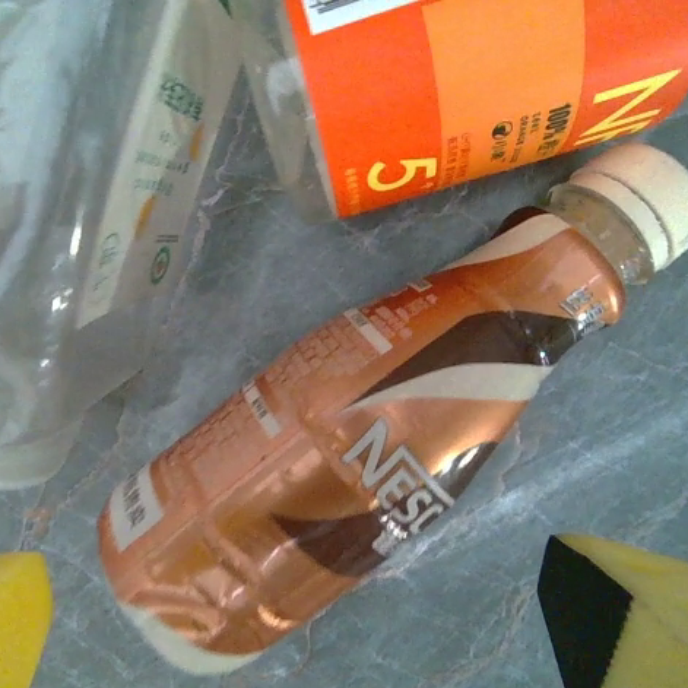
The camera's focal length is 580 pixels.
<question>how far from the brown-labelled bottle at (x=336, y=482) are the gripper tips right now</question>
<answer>3.2 cm</answer>
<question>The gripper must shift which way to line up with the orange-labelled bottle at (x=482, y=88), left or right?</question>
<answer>right</answer>
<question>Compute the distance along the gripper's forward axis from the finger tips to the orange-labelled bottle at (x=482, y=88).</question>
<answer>5.2 cm</answer>
